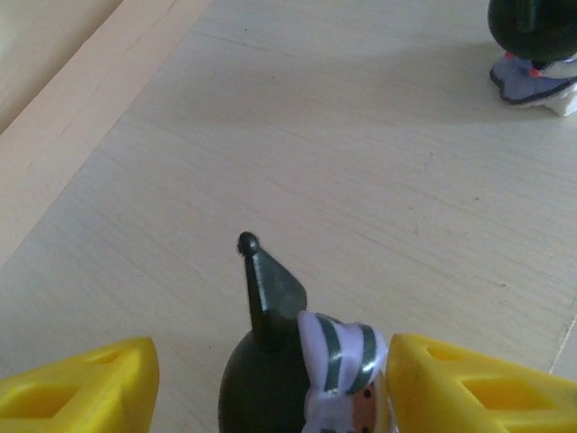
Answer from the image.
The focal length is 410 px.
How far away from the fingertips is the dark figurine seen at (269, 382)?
~10 millimeters
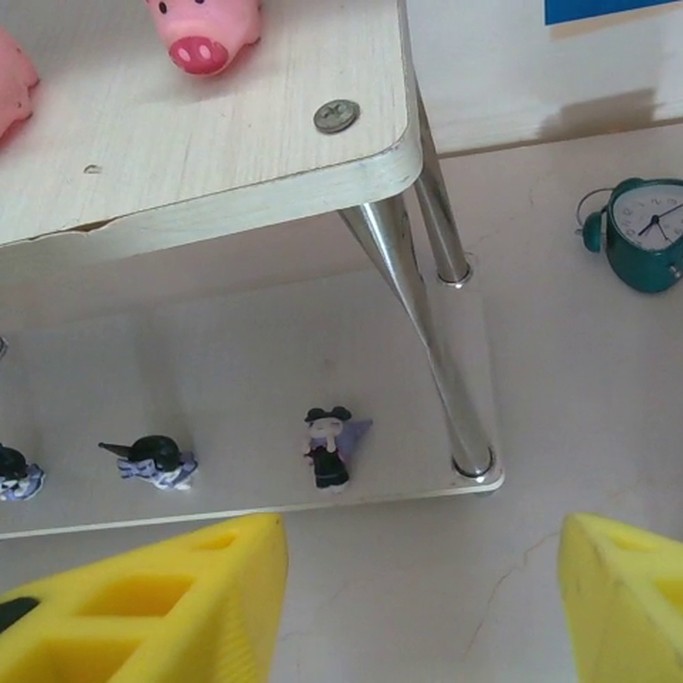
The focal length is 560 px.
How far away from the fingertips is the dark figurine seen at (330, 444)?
~293 millimeters
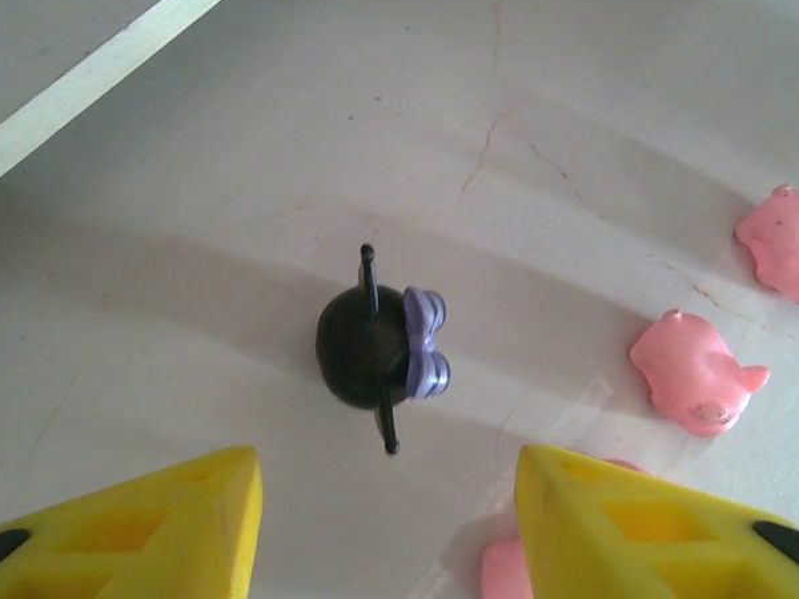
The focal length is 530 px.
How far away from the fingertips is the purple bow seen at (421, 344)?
~49 millimeters
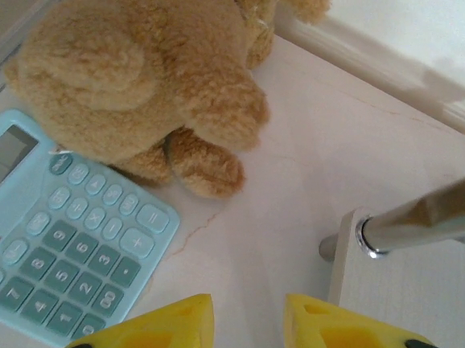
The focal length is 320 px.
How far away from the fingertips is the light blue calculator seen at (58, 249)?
~175 millimeters
